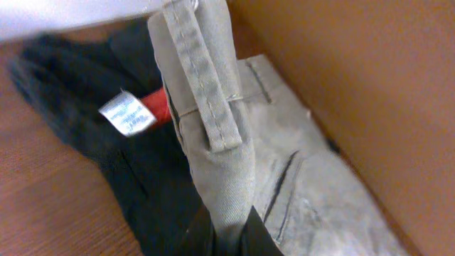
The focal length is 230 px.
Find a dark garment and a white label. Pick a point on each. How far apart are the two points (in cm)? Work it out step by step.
Dark garment: pixel (70, 75), depth ≈ 22.4 cm
White label: pixel (125, 111), depth ≈ 21.4 cm
Gap across the image ≈ 7.0 cm
Depth gap = 22.4 - 21.4 = 1.0 cm
Distance = √(gap across the image² + depth gap²) = √(7.0² + 1.0²) = 7.1 cm
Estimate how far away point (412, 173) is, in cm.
30.0
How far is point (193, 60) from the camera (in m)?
0.09
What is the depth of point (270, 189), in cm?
27.8
